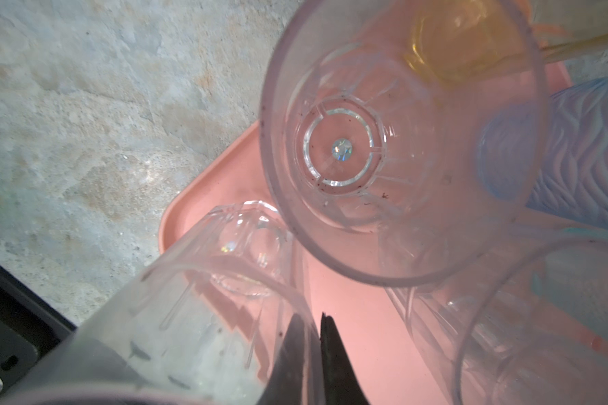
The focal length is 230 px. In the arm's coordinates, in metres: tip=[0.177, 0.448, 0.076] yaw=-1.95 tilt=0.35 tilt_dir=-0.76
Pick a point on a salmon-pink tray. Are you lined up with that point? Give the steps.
Salmon-pink tray: pixel (395, 380)
Where the gripper would land: (294, 259)
Gap right in the image ≈ 0.082 m
Gap up in the image ≈ -0.100 m
Image right, in the arm's axes = (cos(yaw), sin(yaw)) = (cos(-1.95), sin(-1.95)) = (-0.370, -0.929)
Image up, in the arm's axes = (-sin(yaw), cos(yaw)) = (0.929, -0.370)
Move = gap right × image right + gap up × image up = 0.082 × (-0.370, -0.929) + (-0.100) × (0.929, -0.370) = (-0.123, -0.039) m
Target = tip + move = (0.177, 0.448) + (-0.123, -0.039) = (0.054, 0.409) m
Length of the move = √((-0.123)² + (-0.039)²) = 0.129 m
Lined up (within 0.02 m)? 0.129 ≥ 0.02, so no
